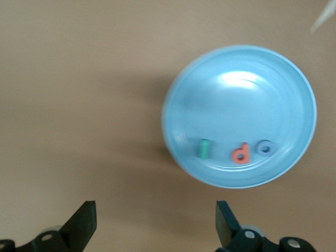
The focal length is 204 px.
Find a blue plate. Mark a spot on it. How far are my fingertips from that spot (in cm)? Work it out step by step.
Where the fingertips would meet: pixel (156, 205), depth ≈ 16.4 cm
Blue plate: pixel (283, 79), depth ≈ 26.5 cm
Ahead = object depth - fingertip depth = 26.5 - 16.4 = 10.1 cm
Right of the fingertips ≈ 16.0 cm
Down from the fingertips ≈ -12.7 cm
Distance = sqrt(ahead^2 + right^2 + down^2) = sqrt(10.1^2 + 16.0^2 + (-12.7)^2) = 22.8 cm
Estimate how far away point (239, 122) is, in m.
0.294
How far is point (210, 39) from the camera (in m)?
0.273
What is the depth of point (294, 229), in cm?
33.8
